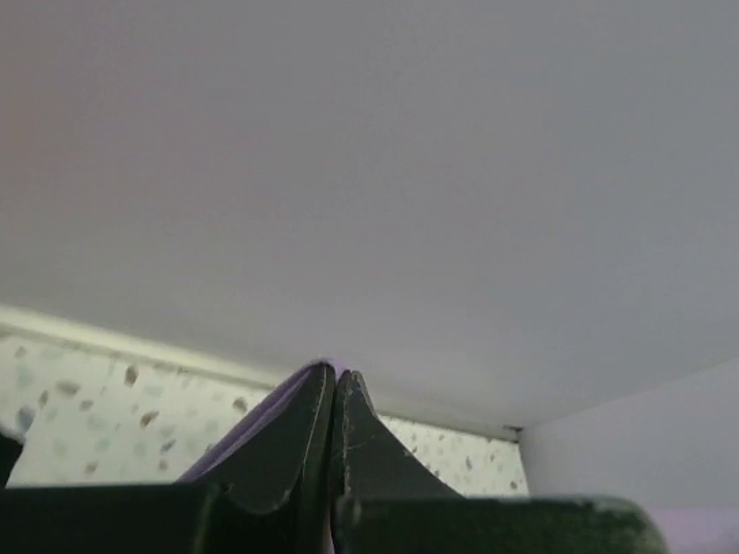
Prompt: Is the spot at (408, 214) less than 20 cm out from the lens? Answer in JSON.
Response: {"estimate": false}

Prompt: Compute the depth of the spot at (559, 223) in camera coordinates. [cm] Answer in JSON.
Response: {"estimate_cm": 46.9}

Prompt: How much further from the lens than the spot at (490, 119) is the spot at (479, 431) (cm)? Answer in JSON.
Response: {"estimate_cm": 55.6}

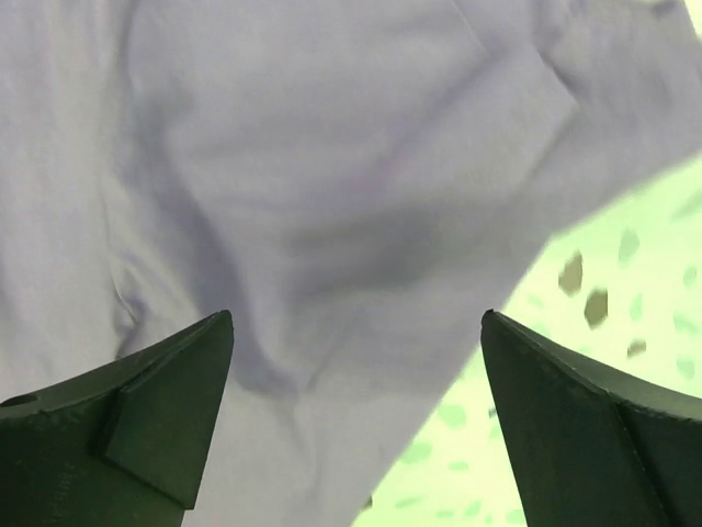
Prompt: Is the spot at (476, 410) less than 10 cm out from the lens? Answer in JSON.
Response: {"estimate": false}

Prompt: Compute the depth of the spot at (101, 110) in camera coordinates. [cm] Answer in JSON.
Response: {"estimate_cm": 17.5}

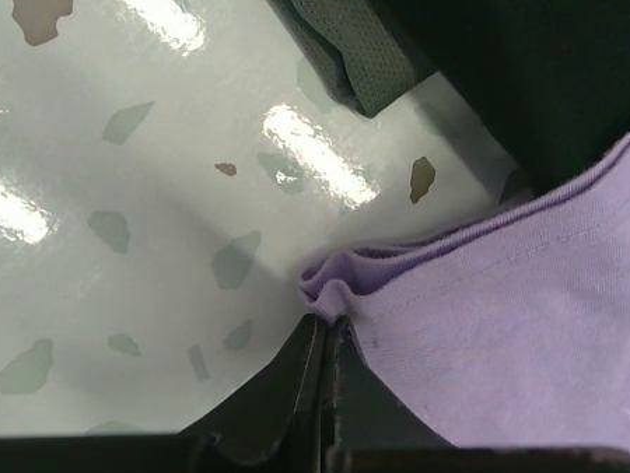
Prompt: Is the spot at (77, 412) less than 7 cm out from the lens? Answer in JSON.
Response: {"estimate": false}

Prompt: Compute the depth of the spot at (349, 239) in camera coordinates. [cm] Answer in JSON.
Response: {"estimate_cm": 14.9}

